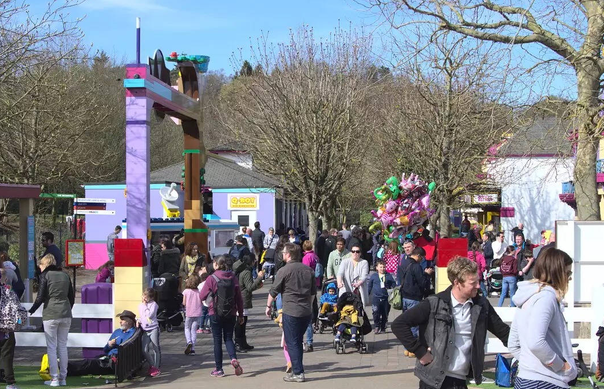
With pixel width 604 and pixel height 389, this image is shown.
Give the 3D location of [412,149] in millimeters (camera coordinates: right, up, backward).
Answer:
(4483, 1827, -33689)

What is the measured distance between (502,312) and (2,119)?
1430 cm

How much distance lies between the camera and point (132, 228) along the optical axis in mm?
13507

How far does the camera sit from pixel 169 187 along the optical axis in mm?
33225

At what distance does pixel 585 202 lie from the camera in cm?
1383

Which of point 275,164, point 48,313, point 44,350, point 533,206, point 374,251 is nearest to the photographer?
point 48,313

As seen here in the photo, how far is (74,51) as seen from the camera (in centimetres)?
2197

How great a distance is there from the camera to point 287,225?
48.3m

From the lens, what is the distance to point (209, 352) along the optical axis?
13473 millimetres

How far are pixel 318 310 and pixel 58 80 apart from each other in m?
20.9

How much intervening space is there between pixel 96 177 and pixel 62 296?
33149mm

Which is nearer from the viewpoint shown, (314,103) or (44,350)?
(44,350)

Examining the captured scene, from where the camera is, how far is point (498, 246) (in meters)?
23.7

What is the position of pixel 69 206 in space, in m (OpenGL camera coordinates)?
(-12.49, -0.66, -43.65)

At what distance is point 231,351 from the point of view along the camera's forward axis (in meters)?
11.0

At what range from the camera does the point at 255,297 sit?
2236 centimetres

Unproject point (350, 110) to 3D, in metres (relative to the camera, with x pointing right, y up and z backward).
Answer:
(1.85, 3.25, -31.96)

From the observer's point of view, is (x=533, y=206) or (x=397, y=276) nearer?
(x=397, y=276)

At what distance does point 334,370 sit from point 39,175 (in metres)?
24.4

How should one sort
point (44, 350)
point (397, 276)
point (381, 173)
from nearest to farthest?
point (44, 350), point (397, 276), point (381, 173)

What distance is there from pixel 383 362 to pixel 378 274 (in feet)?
9.18

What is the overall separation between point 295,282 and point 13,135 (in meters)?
25.2
